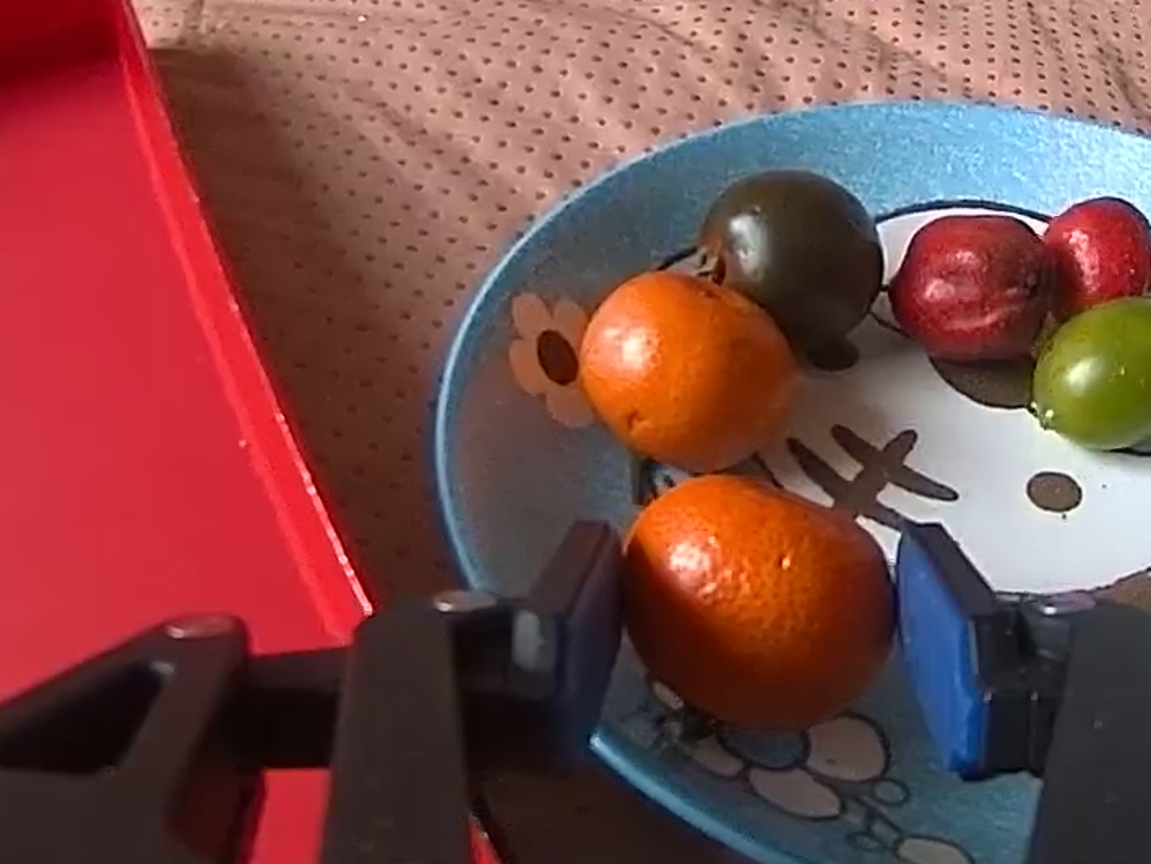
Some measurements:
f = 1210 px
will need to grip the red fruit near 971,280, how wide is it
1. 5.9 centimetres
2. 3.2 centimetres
2
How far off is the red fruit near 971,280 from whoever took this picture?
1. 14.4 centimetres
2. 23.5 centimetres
2
